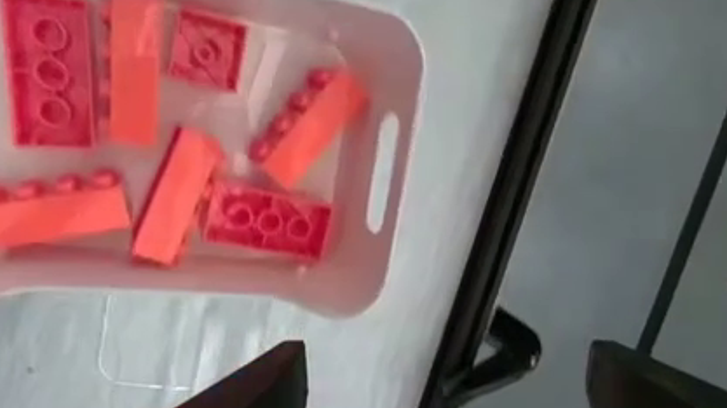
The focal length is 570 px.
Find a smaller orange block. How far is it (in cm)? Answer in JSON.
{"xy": [326, 105], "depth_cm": 29.0}
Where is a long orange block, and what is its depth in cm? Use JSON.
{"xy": [133, 6], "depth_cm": 23.3}
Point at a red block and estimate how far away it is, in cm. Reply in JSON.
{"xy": [47, 32], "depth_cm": 23.8}
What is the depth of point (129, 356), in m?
0.322
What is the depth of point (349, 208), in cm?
31.3
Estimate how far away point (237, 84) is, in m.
0.287
